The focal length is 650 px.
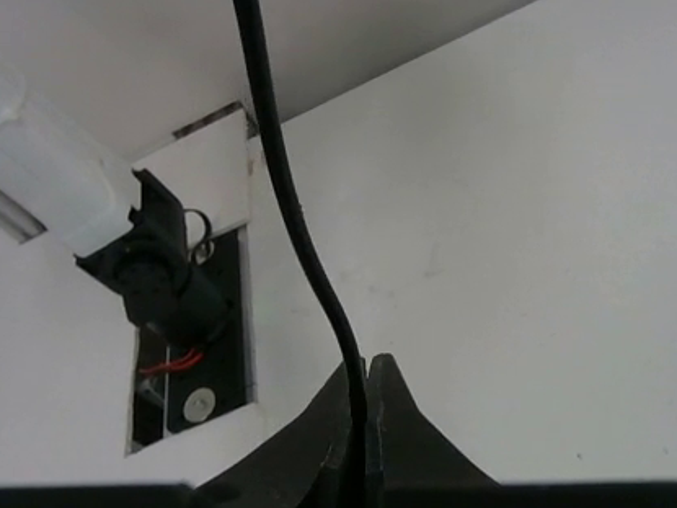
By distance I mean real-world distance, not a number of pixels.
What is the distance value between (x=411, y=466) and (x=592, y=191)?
1.464ft

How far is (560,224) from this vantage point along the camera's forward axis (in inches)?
18.74

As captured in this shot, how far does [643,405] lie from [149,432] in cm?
38.4

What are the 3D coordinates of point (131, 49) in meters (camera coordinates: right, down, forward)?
(-0.222, -0.220, 0.727)

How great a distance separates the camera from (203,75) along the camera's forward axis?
0.762m

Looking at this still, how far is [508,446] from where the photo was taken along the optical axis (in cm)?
39.3

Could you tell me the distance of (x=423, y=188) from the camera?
0.566 metres

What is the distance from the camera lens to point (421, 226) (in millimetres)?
541

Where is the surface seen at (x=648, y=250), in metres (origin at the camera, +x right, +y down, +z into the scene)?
(0.214, -0.002, 0.428)

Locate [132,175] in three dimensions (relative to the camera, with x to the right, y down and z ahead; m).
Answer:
(-0.150, -0.057, 0.492)

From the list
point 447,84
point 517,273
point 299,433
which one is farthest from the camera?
point 447,84

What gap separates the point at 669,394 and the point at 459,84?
37.2 cm

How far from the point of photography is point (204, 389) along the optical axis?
532mm

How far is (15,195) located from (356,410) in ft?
1.307

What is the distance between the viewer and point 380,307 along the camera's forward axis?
50.8 cm

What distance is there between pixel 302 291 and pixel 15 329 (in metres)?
0.358

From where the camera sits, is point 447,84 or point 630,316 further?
point 447,84

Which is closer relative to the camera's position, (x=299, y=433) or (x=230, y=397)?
(x=299, y=433)

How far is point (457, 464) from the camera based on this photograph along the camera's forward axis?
0.082 m

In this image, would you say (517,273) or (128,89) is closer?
(517,273)

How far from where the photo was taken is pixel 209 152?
751 millimetres

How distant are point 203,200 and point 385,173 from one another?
213 mm

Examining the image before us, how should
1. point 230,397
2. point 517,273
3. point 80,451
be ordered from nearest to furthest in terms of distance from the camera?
point 517,273 → point 230,397 → point 80,451
